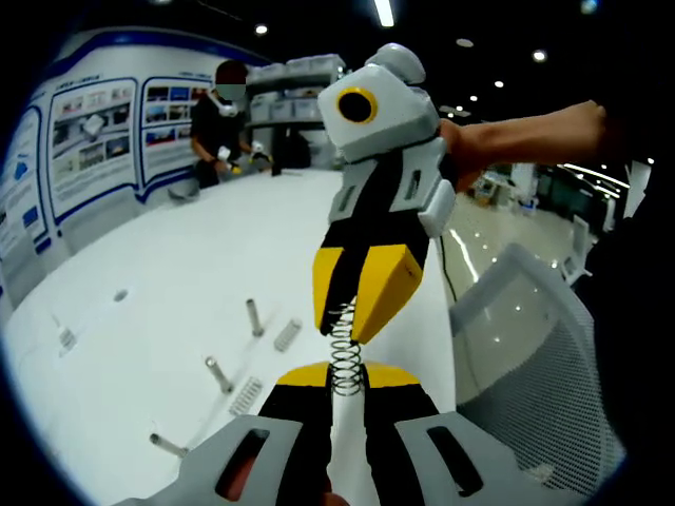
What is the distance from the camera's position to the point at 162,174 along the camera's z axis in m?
1.583

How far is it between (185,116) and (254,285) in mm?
2437

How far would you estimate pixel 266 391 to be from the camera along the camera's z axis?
207mm

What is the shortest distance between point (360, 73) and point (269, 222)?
56.9 cm

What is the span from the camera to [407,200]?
0.368 ft

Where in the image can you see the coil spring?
[344,354]

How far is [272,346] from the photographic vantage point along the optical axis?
265mm

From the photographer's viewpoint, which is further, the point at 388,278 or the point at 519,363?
the point at 519,363

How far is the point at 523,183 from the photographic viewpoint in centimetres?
446.8

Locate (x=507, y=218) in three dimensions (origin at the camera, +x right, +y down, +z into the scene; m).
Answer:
(3.803, -0.901, 4.017)

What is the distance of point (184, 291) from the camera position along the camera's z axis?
13.12 inches

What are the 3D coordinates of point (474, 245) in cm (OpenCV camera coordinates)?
(177.0, -17.5, 260.4)

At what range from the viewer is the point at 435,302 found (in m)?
0.362

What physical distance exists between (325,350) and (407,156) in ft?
0.780

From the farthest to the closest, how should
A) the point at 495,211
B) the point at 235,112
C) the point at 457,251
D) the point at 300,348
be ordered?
the point at 495,211 > the point at 457,251 > the point at 235,112 > the point at 300,348

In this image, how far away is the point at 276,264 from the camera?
1.438 ft

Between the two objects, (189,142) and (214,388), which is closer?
(214,388)

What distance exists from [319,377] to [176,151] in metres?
2.570
